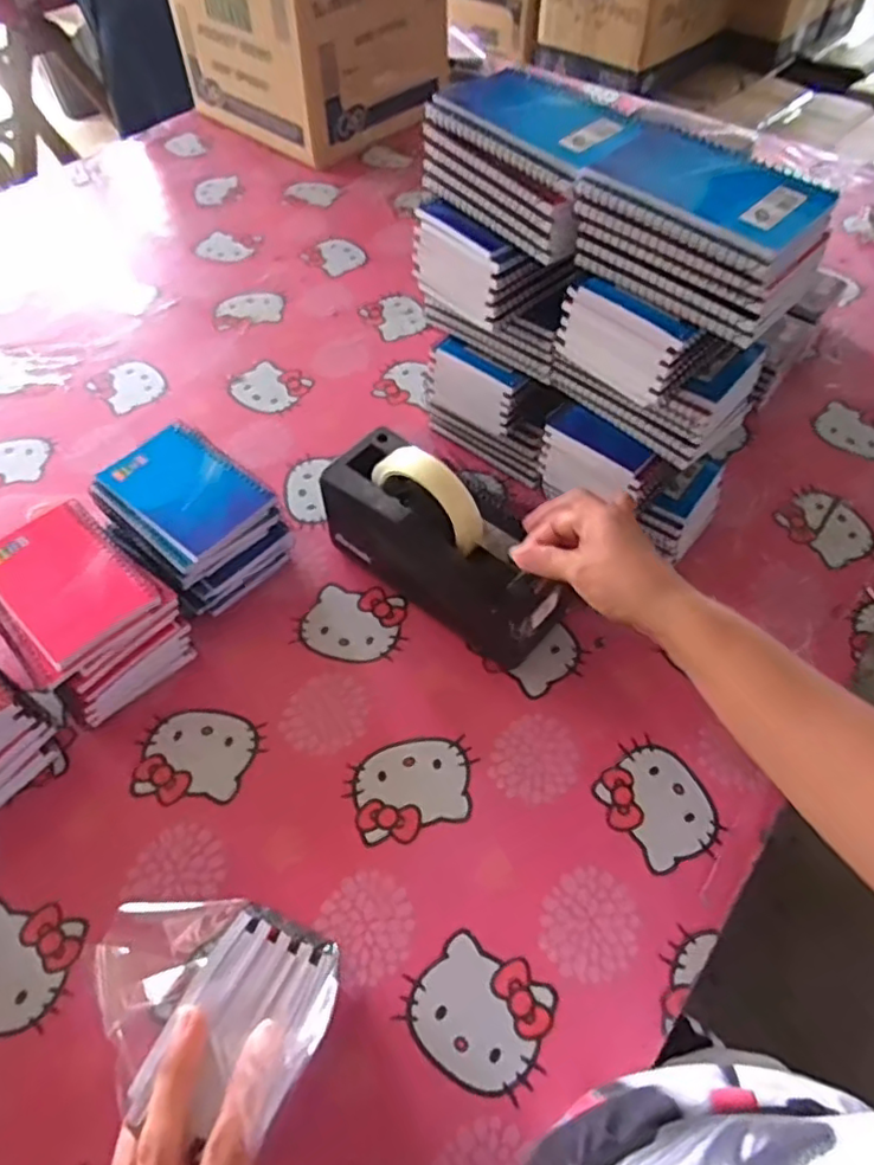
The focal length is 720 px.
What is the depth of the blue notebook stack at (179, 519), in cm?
60.2
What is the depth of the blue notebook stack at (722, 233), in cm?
45.7
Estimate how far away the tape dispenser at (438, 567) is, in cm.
55.4
